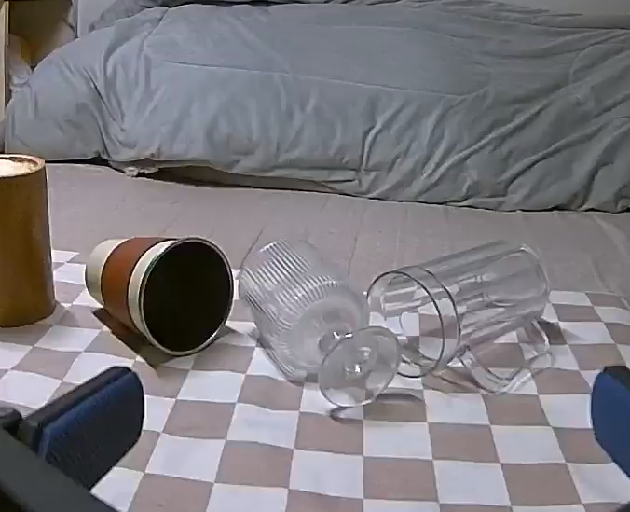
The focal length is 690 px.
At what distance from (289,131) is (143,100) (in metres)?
0.26

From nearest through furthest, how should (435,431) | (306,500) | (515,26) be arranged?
(306,500) < (435,431) < (515,26)

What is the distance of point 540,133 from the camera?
1165 mm

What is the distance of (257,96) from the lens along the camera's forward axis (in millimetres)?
1163

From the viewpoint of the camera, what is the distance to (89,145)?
3.824 ft

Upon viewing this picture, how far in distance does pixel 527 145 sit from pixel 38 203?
890 millimetres

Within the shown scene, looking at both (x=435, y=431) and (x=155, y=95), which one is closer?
(x=435, y=431)

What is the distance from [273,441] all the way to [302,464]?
1.08 inches

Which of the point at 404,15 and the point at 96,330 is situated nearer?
the point at 96,330

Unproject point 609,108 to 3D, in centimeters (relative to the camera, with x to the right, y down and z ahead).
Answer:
(54.8, -27.0, 119.1)

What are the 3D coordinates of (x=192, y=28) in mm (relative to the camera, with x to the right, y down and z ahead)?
(-238, -427, 1256)

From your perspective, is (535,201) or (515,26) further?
(515,26)

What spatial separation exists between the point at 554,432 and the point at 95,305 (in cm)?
36.2

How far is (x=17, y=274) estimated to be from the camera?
493mm

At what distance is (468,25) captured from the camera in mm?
1325

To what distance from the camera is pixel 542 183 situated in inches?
44.88

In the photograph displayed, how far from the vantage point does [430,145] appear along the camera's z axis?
1.15 m

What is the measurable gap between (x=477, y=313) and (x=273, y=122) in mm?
683

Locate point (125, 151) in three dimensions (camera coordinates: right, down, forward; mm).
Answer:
(-329, -175, 1160)

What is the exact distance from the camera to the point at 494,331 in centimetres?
53.1

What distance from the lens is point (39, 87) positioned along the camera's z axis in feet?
3.78

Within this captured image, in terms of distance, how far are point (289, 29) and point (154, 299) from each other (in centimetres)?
92.4

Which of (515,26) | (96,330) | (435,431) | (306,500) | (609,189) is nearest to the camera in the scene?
(306,500)
